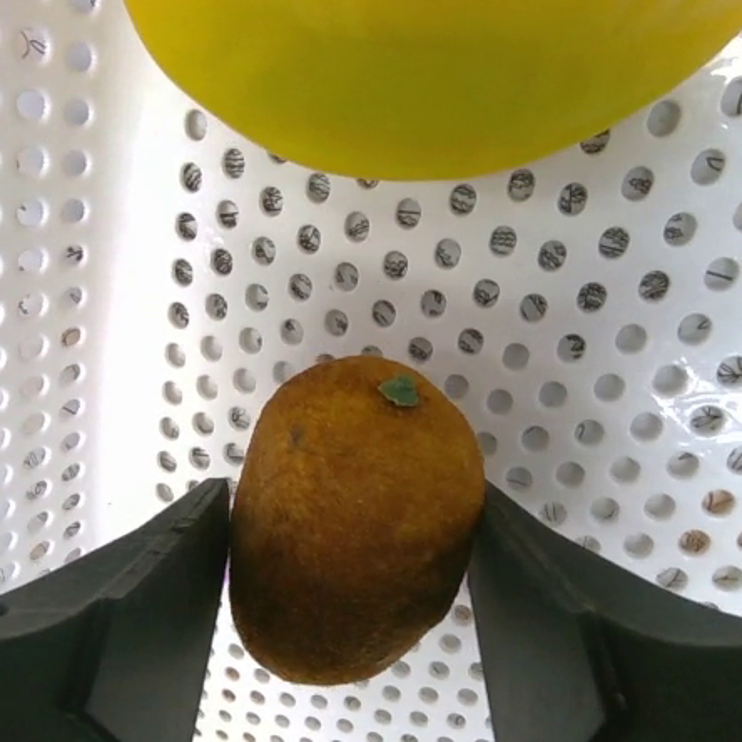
Prompt: The white basket @ column 77, row 279 would vanish from the frame earliest under a pan in which direction, left or right?
A: right
B: left
Response: A

Prompt: After rotating the image 180 degrees, would the orange-brown fruit @ column 360, row 497 be shown higher than the yellow fruit @ column 353, row 87?
A: no
B: yes
Response: B

